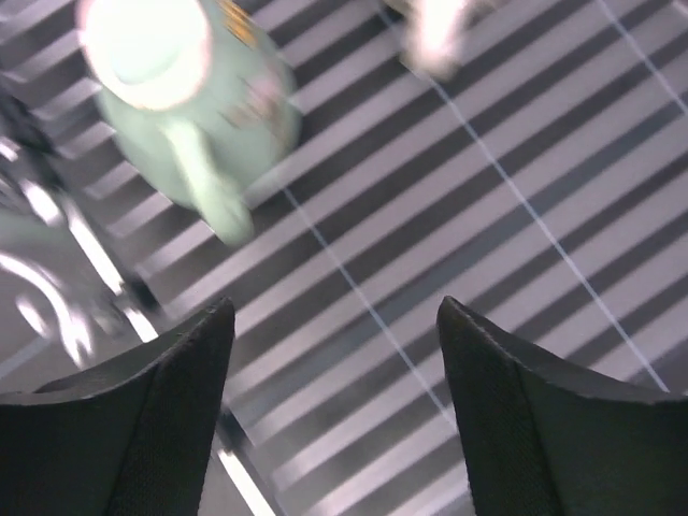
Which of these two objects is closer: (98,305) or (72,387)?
(72,387)

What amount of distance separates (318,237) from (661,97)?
0.218 m

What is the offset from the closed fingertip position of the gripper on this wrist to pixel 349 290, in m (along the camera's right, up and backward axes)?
(0.006, 0.001, -0.092)

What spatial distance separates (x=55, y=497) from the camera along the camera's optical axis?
6.0 centimetres

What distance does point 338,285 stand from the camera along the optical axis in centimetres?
24.1

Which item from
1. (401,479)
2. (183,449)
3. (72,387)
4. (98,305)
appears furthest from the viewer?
(401,479)

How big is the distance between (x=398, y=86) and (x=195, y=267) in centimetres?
16.0

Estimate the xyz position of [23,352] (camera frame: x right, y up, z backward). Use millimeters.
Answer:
(-191, -54, -248)

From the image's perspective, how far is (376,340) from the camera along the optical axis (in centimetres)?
24.0

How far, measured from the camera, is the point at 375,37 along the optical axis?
0.252 m

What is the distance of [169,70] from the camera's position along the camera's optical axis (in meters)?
0.143

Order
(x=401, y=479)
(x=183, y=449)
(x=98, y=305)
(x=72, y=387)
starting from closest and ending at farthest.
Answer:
(x=72, y=387), (x=183, y=449), (x=98, y=305), (x=401, y=479)

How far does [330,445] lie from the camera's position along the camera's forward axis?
0.238 m

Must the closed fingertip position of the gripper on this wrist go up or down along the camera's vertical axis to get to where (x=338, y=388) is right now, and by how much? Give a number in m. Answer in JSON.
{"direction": "down", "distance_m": 0.054}

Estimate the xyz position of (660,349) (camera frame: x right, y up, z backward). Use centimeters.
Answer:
(17.8, -5.1, -23.6)

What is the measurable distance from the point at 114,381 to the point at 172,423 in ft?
0.065

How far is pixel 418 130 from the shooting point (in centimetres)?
24.7

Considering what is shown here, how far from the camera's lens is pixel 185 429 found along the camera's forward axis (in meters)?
0.102

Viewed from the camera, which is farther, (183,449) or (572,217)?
(572,217)

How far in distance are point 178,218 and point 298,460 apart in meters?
0.156

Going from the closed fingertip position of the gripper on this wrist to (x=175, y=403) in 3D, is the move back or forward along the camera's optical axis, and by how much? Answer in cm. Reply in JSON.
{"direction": "back", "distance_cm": 5.3}

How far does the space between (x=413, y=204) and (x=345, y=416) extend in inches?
5.00

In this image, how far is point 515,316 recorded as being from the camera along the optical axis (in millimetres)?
239

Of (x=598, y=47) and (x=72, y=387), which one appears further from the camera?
(x=598, y=47)

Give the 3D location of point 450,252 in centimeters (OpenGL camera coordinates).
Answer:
(6.1, 0.5, -24.2)

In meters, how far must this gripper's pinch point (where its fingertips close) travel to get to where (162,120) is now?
0.092
